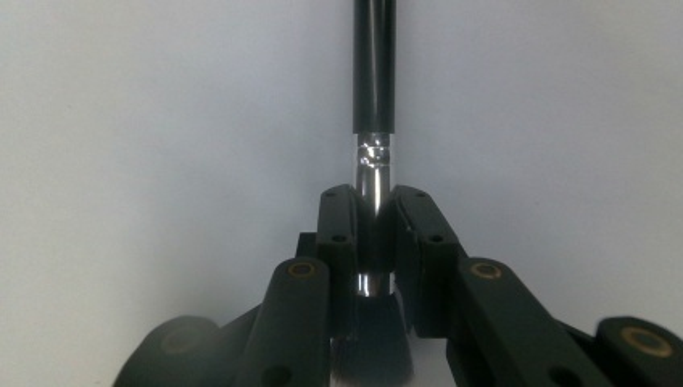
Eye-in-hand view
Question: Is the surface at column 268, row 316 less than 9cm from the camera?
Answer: yes

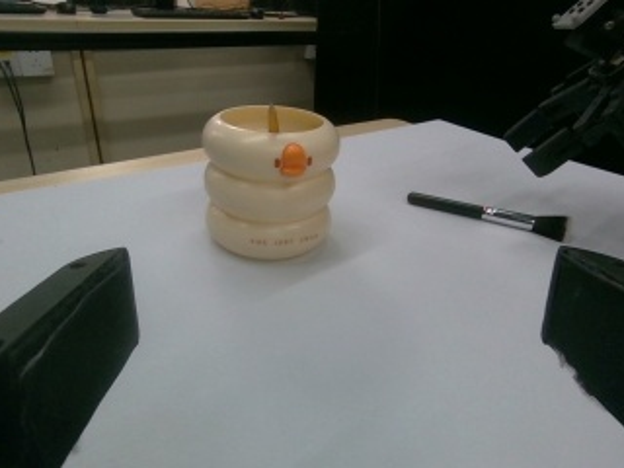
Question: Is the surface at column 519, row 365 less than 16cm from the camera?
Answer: no

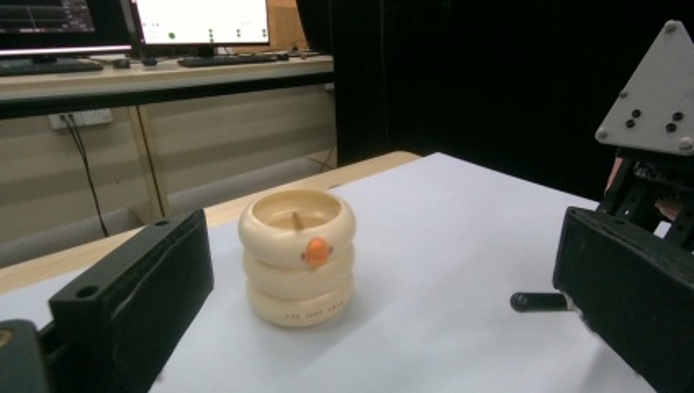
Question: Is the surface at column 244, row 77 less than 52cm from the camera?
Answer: no

